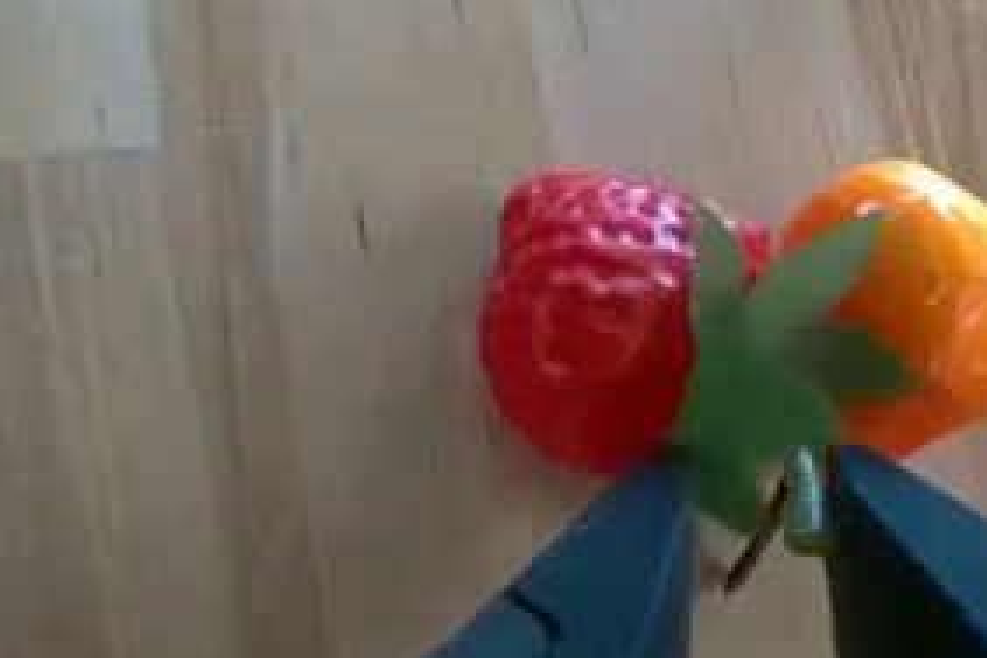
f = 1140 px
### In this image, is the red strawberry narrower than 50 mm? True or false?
true

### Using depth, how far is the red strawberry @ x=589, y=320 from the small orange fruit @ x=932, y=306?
34 mm

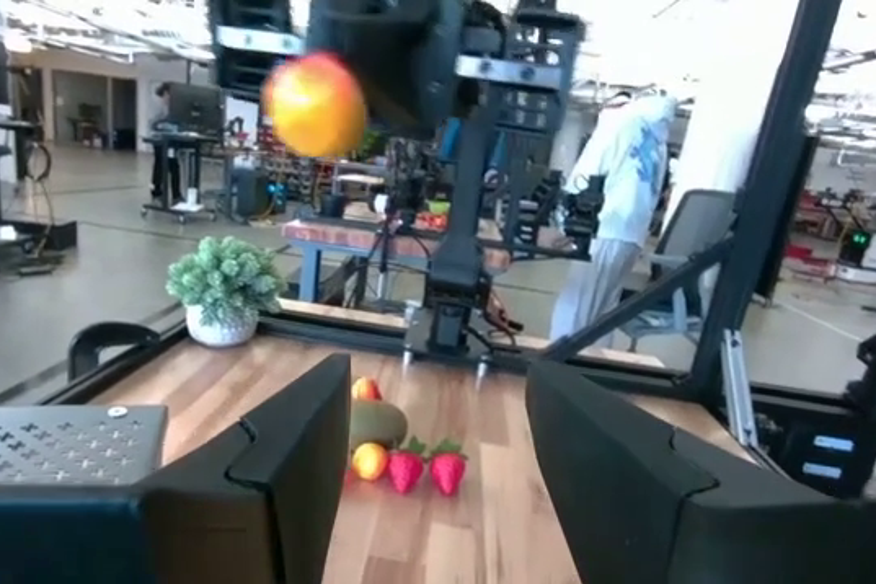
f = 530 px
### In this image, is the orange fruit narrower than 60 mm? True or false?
true

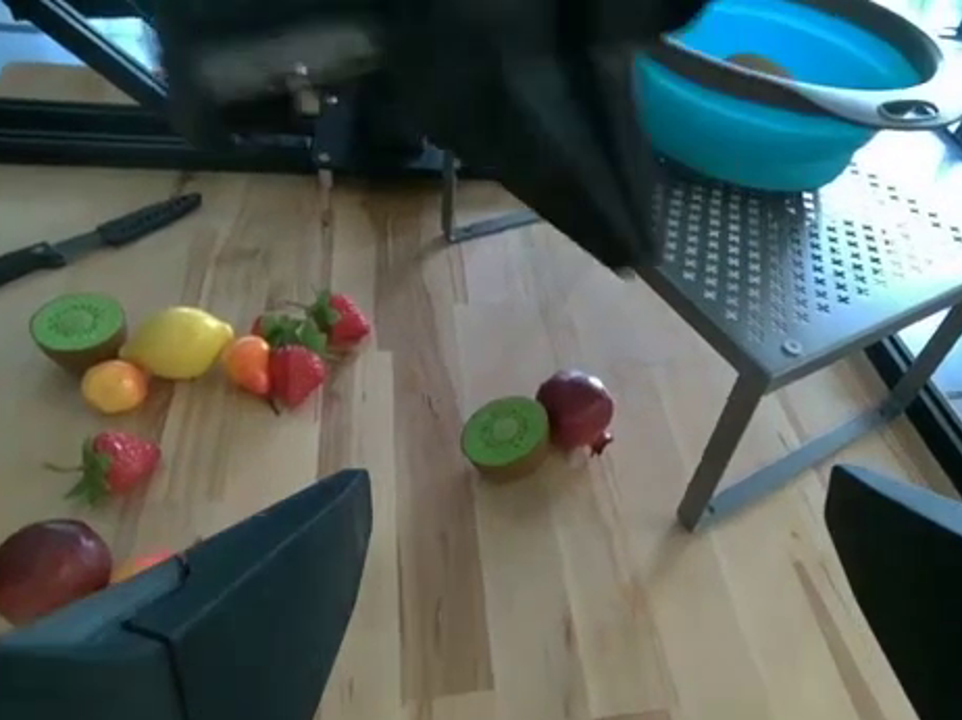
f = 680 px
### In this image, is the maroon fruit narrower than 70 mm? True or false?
true

